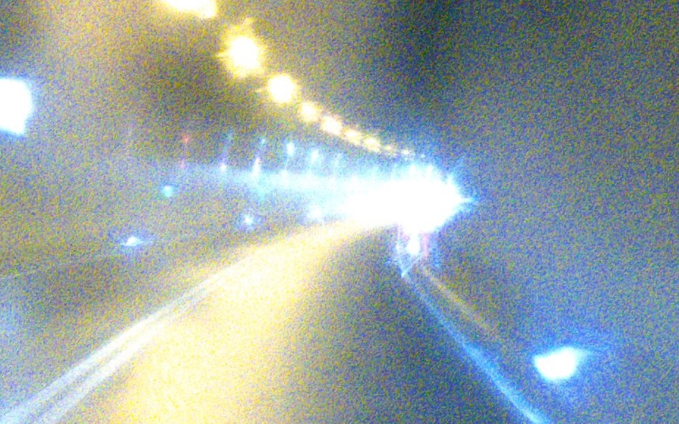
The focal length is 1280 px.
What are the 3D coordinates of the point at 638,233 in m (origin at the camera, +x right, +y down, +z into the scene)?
(3.05, 0.21, 13.08)

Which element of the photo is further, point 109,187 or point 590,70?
point 109,187

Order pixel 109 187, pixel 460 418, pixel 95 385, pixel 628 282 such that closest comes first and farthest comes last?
pixel 460 418, pixel 95 385, pixel 628 282, pixel 109 187

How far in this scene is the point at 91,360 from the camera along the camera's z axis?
11447mm

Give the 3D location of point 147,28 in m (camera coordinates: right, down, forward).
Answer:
(-4.28, -3.91, 28.46)

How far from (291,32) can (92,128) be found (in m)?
8.75

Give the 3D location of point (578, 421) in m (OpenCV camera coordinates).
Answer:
(1.64, 1.37, 8.83)

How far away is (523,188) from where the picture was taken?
2152cm

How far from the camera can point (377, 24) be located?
28.7m

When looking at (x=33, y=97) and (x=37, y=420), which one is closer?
(x=37, y=420)

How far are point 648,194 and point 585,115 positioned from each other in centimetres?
372

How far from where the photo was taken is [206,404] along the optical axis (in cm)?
919

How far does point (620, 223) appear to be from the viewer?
1330 centimetres

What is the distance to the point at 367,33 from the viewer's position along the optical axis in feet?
97.1

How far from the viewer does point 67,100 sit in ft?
107

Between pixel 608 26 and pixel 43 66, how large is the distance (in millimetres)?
18031

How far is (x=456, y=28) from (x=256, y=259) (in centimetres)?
686

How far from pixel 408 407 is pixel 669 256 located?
152 inches

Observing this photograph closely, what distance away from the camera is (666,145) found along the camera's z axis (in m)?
12.2

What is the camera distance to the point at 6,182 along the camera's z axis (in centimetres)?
2784

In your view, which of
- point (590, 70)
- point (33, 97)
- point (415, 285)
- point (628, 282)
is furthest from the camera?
point (33, 97)

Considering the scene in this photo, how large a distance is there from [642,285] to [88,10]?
1611 centimetres

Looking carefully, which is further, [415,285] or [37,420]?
[415,285]
